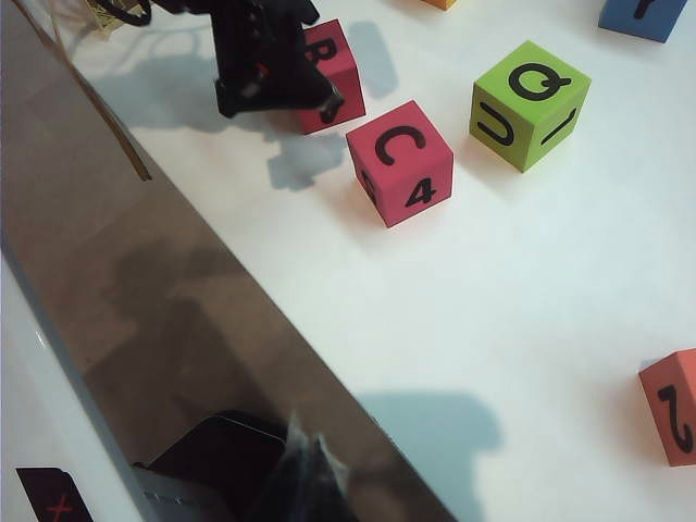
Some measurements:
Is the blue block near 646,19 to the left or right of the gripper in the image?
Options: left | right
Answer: right
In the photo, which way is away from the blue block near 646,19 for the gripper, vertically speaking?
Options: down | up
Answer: down
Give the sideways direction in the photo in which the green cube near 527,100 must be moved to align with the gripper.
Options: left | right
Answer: left
